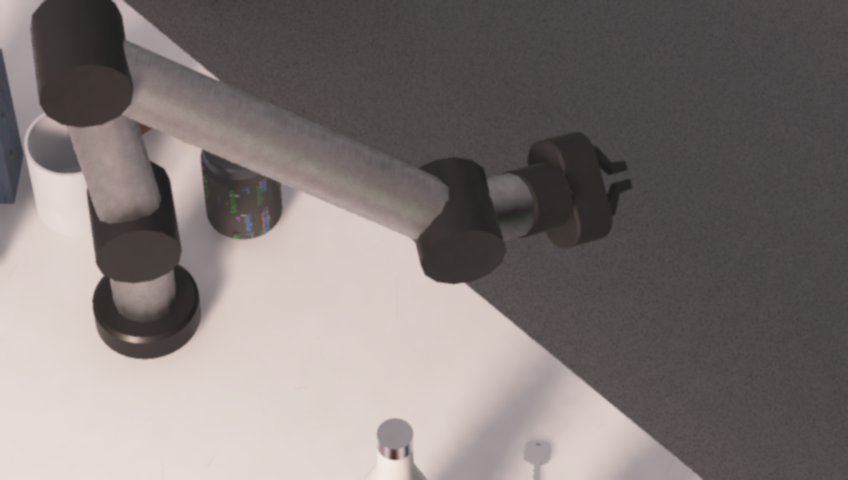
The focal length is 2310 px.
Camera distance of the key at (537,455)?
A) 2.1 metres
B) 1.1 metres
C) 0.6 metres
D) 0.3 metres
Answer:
A) 2.1 metres
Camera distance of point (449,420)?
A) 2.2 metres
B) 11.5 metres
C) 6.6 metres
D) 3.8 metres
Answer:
A) 2.2 metres
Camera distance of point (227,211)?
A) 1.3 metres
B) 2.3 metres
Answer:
B) 2.3 metres
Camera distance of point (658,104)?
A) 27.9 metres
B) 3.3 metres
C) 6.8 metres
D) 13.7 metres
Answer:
B) 3.3 metres
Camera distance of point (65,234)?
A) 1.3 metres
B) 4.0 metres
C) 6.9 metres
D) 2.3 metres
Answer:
D) 2.3 metres
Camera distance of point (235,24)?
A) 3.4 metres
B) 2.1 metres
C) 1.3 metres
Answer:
A) 3.4 metres
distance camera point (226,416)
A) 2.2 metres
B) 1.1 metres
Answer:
A) 2.2 metres
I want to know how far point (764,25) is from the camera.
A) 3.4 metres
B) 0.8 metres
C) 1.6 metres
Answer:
A) 3.4 metres
